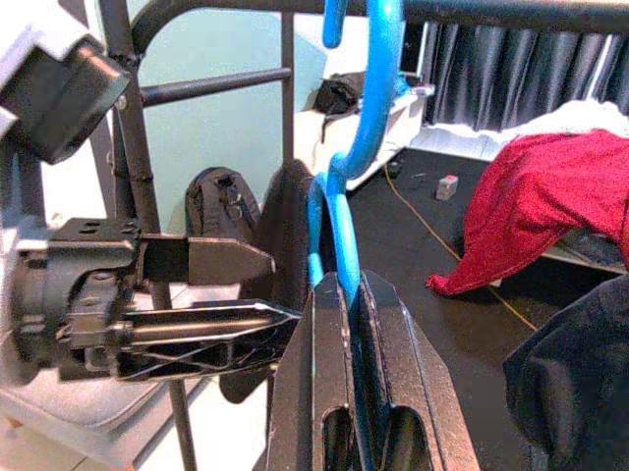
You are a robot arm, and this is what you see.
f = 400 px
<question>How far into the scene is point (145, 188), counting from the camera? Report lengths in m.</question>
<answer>0.363 m</answer>
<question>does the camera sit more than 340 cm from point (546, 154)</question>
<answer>no</answer>
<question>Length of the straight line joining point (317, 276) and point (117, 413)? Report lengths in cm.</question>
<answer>72.6 cm</answer>
